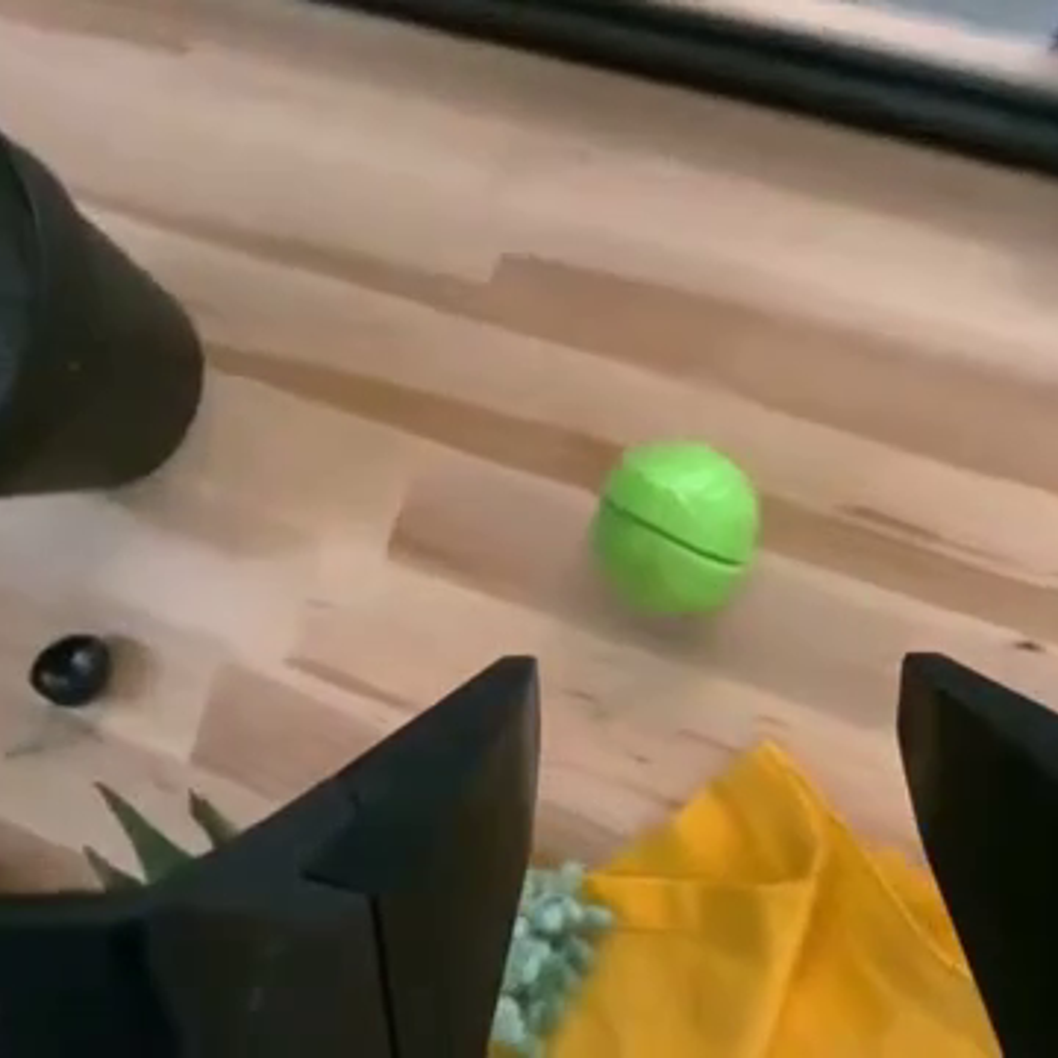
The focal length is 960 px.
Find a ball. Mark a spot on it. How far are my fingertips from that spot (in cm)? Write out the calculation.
Where the fingertips would meet: at (731, 693), depth ≈ 10.9 cm
Ball: at (677, 504), depth ≈ 27.8 cm
Ahead = object depth - fingertip depth = 27.8 - 10.9 = 16.9 cm
Right of the fingertips ≈ 0.1 cm
Down from the fingertips ≈ -2.6 cm
Total distance = √(ahead² + right² + down²) = √(16.9² + 0.1² + (-2.6)²) = 17.1 cm
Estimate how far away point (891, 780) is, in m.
0.302
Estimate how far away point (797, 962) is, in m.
0.286
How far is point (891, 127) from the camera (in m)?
0.317
